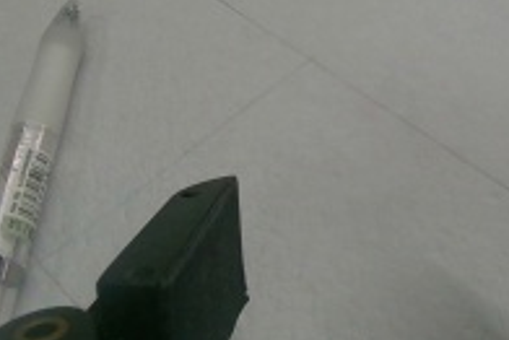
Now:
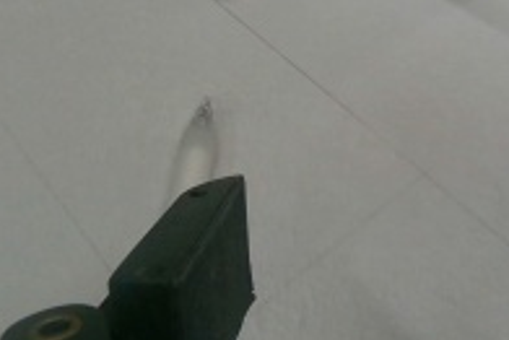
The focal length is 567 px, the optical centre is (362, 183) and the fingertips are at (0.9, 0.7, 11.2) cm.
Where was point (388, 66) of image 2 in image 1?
out of view
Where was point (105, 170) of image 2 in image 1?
out of view
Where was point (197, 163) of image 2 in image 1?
[59, 60]
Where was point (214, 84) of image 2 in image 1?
out of view
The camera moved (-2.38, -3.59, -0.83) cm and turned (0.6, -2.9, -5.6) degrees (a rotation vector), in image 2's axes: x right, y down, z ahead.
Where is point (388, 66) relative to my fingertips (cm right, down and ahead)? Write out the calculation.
In image 1: out of view, so can't triangulate
Estimated depth ~ 21.2 cm
Right of the camera = (x - centre x) * depth / focal length = (388 - 362) * 21.2 / 567 = 1.0 cm
Down from the camera = (y - centre y) * depth / focal length = (66 - 183) * 21.2 / 567 = -4.4 cm
Offset = (right, down, depth) - fingertips = (1.0, -4.4, 21.2) - (0.9, 0.7, 11.2) = (0.1, -5.1, 10.0) cm
Would closing now pinch that exact spot? no
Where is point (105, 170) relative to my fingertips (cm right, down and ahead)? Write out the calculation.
In image 1: out of view, so can't triangulate
Estimated depth ~ 18.2 cm
Right of the camera = (x - centre x) * depth / focal length = (105 - 362) * 18.2 / 567 = -8.2 cm
Down from the camera = (y - centre y) * depth / focal length = (170 - 183) * 18.2 / 567 = -0.4 cm
Offset = (right, down, depth) - fingertips = (-8.2, -0.4, 18.2) - (0.9, 0.7, 11.2) = (-9.1, -1.1, 7.0) cm
Would closing now pinch that exact spot? no
